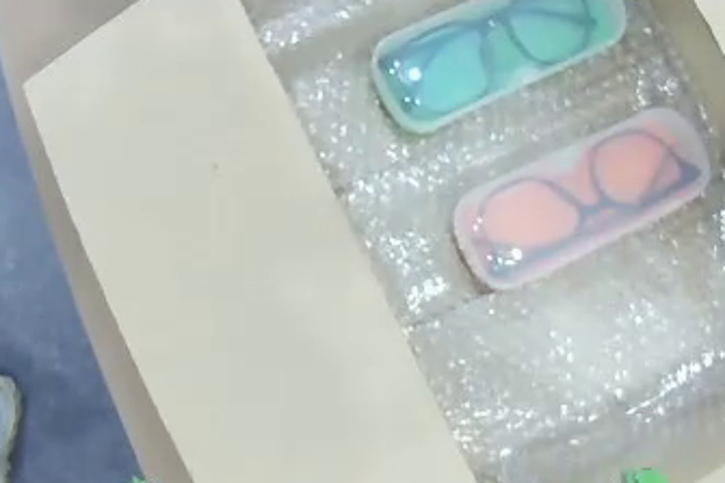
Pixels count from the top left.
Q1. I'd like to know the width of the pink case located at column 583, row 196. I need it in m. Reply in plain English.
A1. The true width of the pink case located at column 583, row 196 is 0.064 metres.

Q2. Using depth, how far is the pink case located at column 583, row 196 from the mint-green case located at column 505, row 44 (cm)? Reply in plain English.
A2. A straight line from the pink case located at column 583, row 196 to the mint-green case located at column 505, row 44 would be 10.4 centimetres long.

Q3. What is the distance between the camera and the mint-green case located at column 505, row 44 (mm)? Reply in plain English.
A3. In camera coordinates, the mint-green case located at column 505, row 44 has a depth of 457 millimetres.

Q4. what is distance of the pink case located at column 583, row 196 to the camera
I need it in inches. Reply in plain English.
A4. The pink case located at column 583, row 196 appears at a camera distance of 18.5 inches.

